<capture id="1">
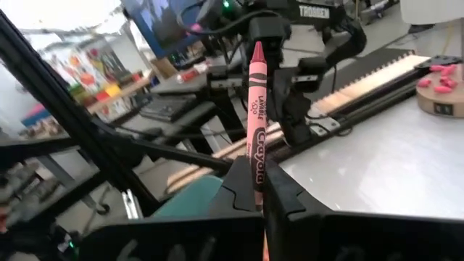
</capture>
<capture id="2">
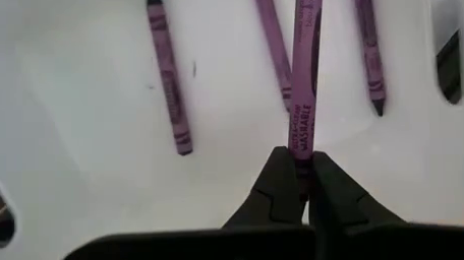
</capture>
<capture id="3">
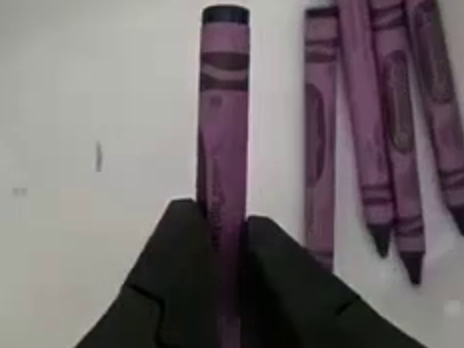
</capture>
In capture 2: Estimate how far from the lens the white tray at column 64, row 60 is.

16.9 centimeters.

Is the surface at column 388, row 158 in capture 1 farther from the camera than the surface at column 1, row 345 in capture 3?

Yes.

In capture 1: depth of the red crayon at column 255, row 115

10.0 centimeters.

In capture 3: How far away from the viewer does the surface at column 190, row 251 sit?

8.6 centimeters.

